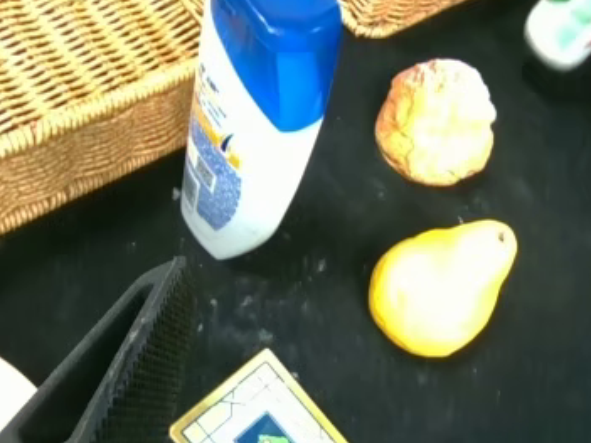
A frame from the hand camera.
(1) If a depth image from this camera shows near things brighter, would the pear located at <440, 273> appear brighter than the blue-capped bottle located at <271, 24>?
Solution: no
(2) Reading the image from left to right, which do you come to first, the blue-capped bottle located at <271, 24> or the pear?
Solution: the blue-capped bottle
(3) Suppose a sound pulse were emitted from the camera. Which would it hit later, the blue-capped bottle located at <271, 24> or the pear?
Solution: the pear
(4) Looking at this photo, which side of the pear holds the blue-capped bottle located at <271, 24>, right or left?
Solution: left
